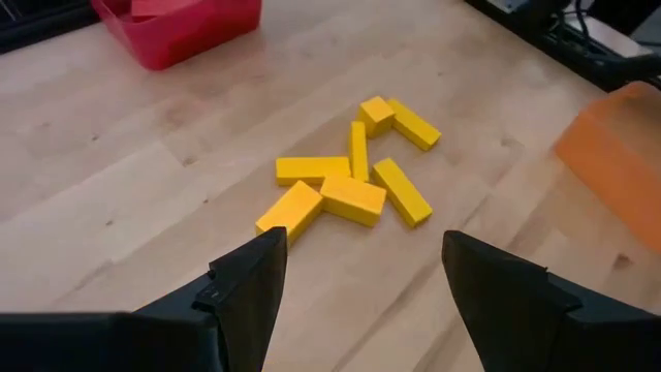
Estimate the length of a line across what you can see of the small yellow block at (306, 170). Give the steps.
Real size ≈ 7.4 cm
Edges: (276, 171), (349, 169)
Size in the image = √((349 − 276)² + (171 − 169)²) = 73 px
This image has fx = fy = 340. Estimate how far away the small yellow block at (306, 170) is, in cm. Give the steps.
Depth = focal length × real size / size in the image = 340 × 7.4 / 73 = 34.5 cm
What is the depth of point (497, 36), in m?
0.534
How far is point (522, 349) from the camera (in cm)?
6.8
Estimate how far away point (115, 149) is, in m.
0.336
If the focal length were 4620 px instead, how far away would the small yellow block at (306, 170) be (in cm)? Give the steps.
Depth = focal length × real size / size in the image = 4620 × 7.4 / 73 = 468.3 cm
